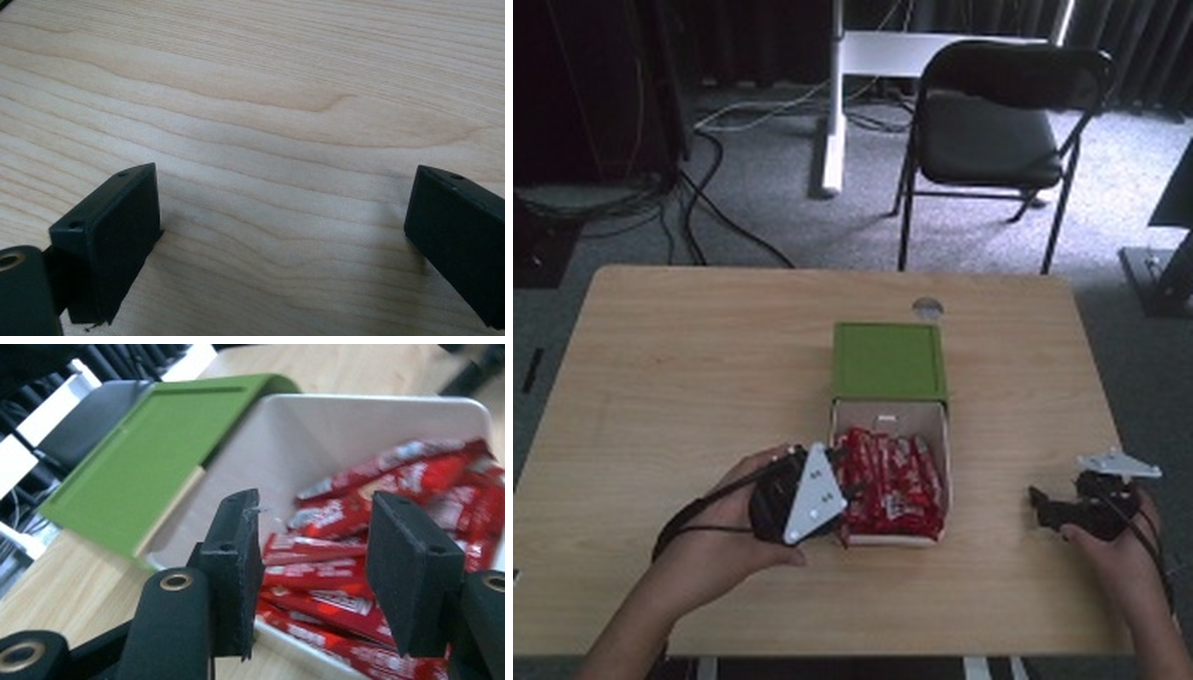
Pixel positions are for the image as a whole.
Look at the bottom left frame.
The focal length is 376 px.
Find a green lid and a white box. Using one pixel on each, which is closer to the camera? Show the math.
Green lid: at (148, 460), depth ≈ 24.1 cm
White box: at (362, 422), depth ≈ 21.4 cm
Compare the depths: 21.4 < 24.1
Closer to the camera: white box
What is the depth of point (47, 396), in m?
1.56
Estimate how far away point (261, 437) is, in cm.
24.8
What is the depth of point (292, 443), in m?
0.26
